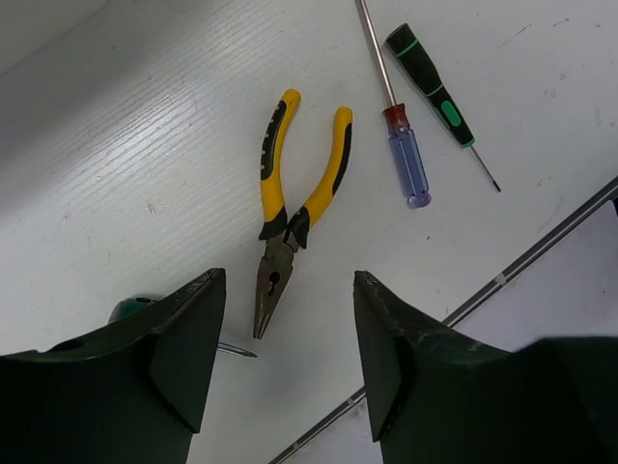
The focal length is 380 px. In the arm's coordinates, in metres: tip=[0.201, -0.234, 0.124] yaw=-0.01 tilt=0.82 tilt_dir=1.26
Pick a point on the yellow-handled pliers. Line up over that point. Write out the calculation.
Yellow-handled pliers: pixel (284, 237)
Where the gripper would land: (246, 242)
Offset right in the image: about 0.024 m
Offset up in the image: about 0.003 m
Image right, in the arm's axes = (cos(yaw), sin(yaw)) = (cos(-0.01), sin(-0.01)) = (1.000, -0.010)
Image up, in the arm's axes = (-sin(yaw), cos(yaw)) = (0.010, 1.000)
Move = offset right * image right + offset up * image up = 0.024 * (1.000, -0.010) + 0.003 * (0.010, 1.000) = (0.024, 0.003) m
Goal = tip + move = (0.201, -0.234) + (0.024, 0.003) = (0.225, -0.231) m
Length of the move = sqrt(0.024^2 + 0.003^2) = 0.024 m
Lined up before moving (within 0.02 m)? 0.024 >= 0.02, so no
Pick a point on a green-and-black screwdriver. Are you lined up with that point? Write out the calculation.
Green-and-black screwdriver: pixel (402, 43)
Where the gripper would land: (246, 242)
Offset right in the image: about 0.103 m
Offset up in the image: about 0.131 m
Image right, in the arm's axes = (cos(yaw), sin(yaw)) = (cos(-0.01), sin(-0.01)) = (1.000, -0.010)
Image up, in the arm's axes = (-sin(yaw), cos(yaw)) = (0.010, 1.000)
Move = offset right * image right + offset up * image up = 0.103 * (1.000, -0.010) + 0.131 * (0.010, 1.000) = (0.104, 0.130) m
Goal = tip + move = (0.201, -0.234) + (0.104, 0.130) = (0.305, -0.104) m
Length of the move = sqrt(0.104^2 + 0.130^2) = 0.166 m
Lined up (within 0.02 m)? 0.166 >= 0.02, so no
